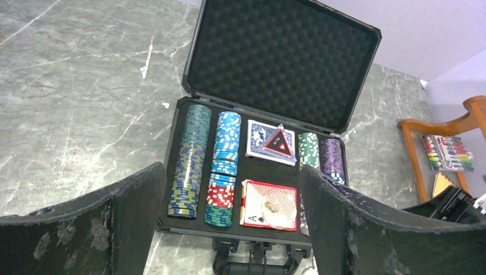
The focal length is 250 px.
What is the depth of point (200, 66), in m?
0.413
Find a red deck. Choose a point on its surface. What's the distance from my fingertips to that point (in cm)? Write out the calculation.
Where the fingertips would meet: at (232, 168), depth ≈ 14.9 cm
Red deck: at (251, 201), depth ≈ 36.8 cm
Ahead = object depth − fingertip depth = 36.8 − 14.9 = 21.9 cm
Right of the fingertips ≈ 2.0 cm
Down from the fingertips ≈ 7.5 cm
Distance = √(ahead² + right² + down²) = √(21.9² + 2.0² + 7.5²) = 23.2 cm
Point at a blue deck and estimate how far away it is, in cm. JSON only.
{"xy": [258, 134], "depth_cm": 42.0}
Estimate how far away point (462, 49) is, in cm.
70.4
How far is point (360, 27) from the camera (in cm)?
45.1
